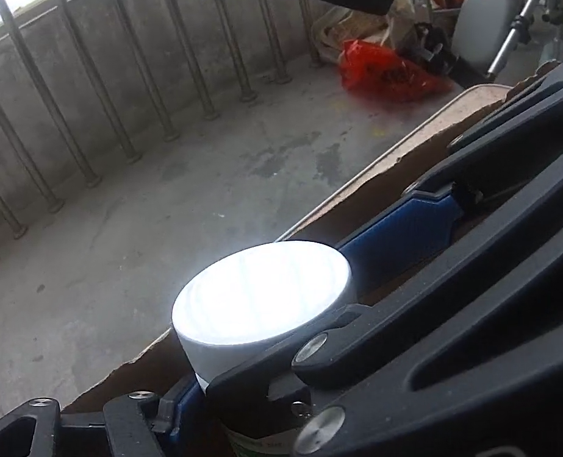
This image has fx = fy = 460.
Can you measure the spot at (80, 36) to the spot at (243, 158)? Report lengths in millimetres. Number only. 574
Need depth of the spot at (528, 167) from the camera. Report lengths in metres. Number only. 0.11
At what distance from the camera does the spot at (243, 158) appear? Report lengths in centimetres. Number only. 120
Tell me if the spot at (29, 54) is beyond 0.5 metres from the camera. yes
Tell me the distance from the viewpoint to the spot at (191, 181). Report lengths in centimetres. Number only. 117
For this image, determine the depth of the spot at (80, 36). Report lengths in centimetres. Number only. 108
